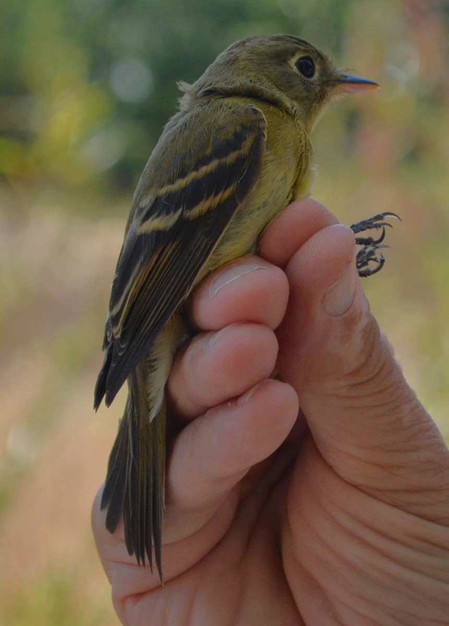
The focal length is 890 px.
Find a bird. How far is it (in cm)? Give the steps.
Position in the image: (195, 237)
Opposite edges: (109, 530), (278, 34)
Span in pixels = √((278 − 109)² + (530 − 34)²) = 524 px
Real span ≈ 10.2 cm
Distance from the camera = focal length × real span ÷ span in pixels = 890 × 10.2 ÷ 524 = 17.3 cm
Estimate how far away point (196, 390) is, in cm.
15.8
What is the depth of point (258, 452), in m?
0.15
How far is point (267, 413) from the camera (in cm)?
15.2
